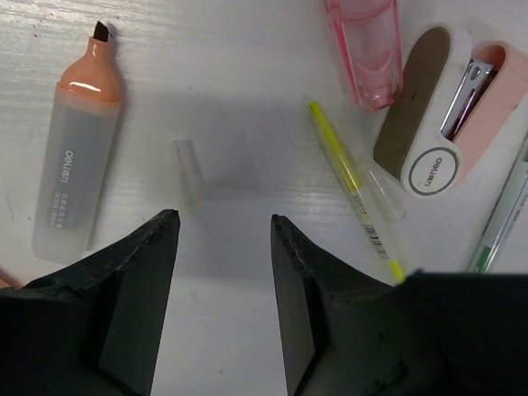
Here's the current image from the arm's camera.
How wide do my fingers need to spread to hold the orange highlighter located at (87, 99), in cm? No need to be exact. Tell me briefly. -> Somewhere near 2 cm.
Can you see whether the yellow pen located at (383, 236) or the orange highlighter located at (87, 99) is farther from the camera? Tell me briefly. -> Looks like the yellow pen.
